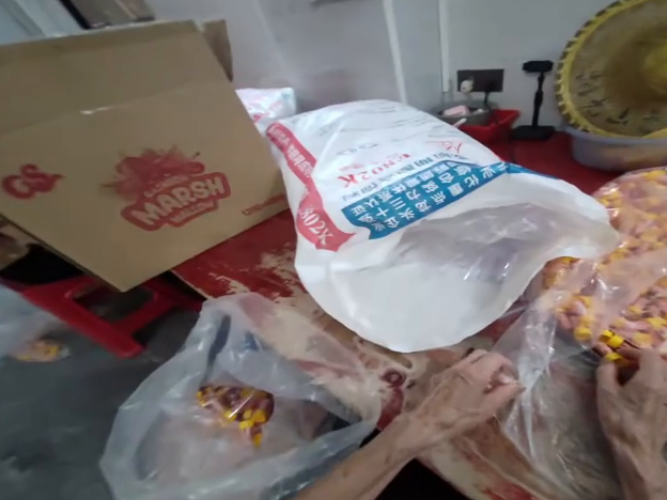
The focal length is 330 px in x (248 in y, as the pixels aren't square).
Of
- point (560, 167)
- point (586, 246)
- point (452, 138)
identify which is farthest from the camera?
point (560, 167)

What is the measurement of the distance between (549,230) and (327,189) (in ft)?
1.265

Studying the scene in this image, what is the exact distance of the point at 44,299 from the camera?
1285 millimetres

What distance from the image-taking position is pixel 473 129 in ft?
3.330

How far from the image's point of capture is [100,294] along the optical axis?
156.4 cm

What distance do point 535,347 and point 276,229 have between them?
0.671 m

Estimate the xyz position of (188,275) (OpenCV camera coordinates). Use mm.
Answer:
(-305, 74, 795)

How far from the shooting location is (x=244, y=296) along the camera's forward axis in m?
0.627

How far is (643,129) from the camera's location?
0.667 metres

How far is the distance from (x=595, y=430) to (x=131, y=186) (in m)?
0.882

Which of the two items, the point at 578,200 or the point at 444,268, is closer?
the point at 578,200

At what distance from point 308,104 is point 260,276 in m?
1.279

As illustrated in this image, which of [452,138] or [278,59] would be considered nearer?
[452,138]

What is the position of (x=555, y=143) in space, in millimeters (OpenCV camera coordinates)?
(732, -470, 992)

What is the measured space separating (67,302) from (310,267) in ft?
3.757

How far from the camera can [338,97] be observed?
137.8 cm

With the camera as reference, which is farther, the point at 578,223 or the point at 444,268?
the point at 444,268

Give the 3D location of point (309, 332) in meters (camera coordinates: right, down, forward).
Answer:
(-0.035, 0.175, 0.548)

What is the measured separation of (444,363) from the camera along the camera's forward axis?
0.429 m

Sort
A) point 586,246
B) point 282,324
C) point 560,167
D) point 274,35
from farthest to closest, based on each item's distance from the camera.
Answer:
1. point 274,35
2. point 560,167
3. point 282,324
4. point 586,246

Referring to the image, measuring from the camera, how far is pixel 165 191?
30.43 inches

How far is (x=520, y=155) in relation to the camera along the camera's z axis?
3.635 ft

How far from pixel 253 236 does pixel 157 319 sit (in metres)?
0.908
